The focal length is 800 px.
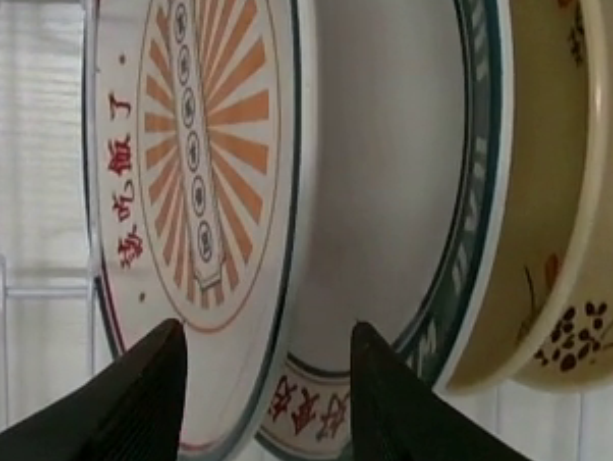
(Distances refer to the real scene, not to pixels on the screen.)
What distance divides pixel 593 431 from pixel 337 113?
0.209 meters

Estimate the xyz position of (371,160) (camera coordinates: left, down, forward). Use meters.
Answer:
(-0.015, -0.016, 0.182)

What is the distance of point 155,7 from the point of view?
0.231 m

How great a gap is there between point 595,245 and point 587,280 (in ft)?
0.051

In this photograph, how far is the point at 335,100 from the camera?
0.189 m

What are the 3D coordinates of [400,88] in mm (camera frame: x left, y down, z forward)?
(-20, -31, 175)

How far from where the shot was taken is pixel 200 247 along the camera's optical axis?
214mm

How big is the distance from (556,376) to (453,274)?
0.287 feet

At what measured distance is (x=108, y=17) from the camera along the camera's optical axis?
0.264 m

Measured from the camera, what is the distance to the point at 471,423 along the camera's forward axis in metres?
0.093

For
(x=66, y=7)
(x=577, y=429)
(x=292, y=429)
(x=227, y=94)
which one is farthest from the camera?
(x=577, y=429)

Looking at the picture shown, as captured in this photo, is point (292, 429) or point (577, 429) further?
point (577, 429)

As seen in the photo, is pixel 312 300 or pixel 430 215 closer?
pixel 430 215

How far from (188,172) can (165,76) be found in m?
0.030

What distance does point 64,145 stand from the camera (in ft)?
0.998

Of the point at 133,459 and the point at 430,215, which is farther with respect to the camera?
the point at 430,215

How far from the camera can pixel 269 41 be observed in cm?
17.2

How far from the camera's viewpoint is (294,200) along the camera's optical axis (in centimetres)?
13.7

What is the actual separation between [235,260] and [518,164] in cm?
7.1

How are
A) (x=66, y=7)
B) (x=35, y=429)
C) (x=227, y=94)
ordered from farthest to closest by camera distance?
(x=66, y=7) → (x=227, y=94) → (x=35, y=429)

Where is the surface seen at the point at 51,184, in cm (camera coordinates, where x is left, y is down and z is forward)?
(9.7, -1.7, 30.5)

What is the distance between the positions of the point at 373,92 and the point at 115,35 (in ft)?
0.383

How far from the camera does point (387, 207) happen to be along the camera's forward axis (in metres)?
0.180
